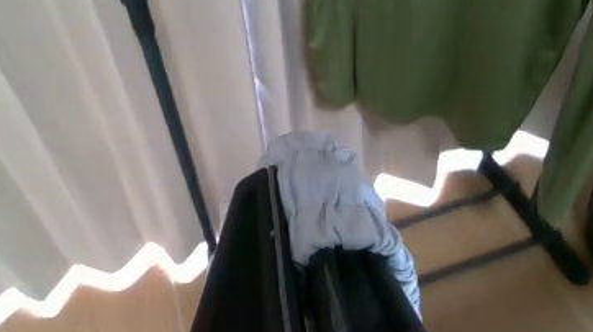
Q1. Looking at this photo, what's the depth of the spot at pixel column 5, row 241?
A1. From the viewpoint of this photo, the spot at pixel column 5, row 241 is 115.0 cm away.

